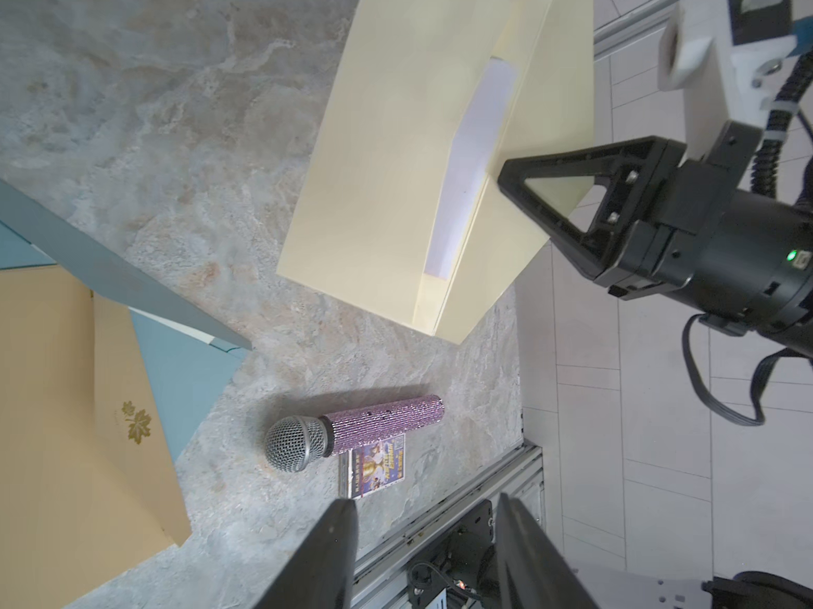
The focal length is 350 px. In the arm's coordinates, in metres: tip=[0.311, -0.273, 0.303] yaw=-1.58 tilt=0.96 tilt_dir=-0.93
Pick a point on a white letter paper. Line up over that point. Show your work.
White letter paper: at (470, 168)
Spot straight below the gripper: (167, 392)
Offset right in the image ~ 0.107 m
Offset up in the image ~ 0.142 m
Image right, in the arm's axes = (cos(yaw), sin(yaw)) = (cos(-1.58), sin(-1.58)) = (-0.009, -1.000)
Image up, in the arm's axes = (-sin(yaw), cos(yaw)) = (1.000, -0.009)
Move = offset right * image right + offset up * image up = 0.107 * (-0.009, -1.000) + 0.142 * (1.000, -0.009) = (0.141, -0.108) m
New position = tip + move = (0.311, -0.273) + (0.141, -0.108) = (0.452, -0.381) m
Distance to move = sqrt(0.141**2 + (-0.108)**2) = 0.178 m
Lined up to begin with (within 0.02 m)? 0.178 >= 0.02, so no
